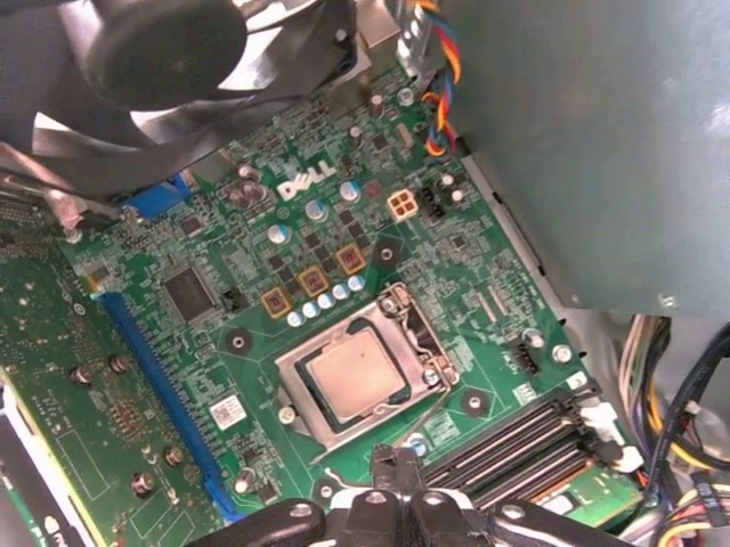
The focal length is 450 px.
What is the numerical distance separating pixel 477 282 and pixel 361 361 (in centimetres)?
6.2

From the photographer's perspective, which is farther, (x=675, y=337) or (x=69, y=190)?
(x=675, y=337)

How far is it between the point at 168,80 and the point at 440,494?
4.57 inches

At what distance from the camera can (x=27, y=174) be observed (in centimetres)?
10.6

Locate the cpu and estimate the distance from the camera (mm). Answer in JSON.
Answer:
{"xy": [356, 374], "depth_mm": 191}

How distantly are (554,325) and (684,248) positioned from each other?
0.295ft

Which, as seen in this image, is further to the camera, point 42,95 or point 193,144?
point 193,144

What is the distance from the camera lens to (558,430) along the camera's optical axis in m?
0.191

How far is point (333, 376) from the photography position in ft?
0.628

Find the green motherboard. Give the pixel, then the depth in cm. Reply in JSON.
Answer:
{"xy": [172, 377], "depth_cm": 19.7}

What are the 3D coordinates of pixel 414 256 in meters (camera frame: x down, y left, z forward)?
(-0.010, -0.022, 0.199)

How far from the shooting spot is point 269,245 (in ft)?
0.653

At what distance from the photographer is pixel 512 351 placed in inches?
7.70

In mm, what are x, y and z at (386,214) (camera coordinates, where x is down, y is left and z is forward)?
(-29, -9, 200)

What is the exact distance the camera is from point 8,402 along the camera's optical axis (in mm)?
125

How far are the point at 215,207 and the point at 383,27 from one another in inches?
4.04

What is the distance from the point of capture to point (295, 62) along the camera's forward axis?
0.454 ft

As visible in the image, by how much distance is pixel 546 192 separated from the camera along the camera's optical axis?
0.539 ft

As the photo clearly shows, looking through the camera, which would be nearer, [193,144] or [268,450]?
[193,144]
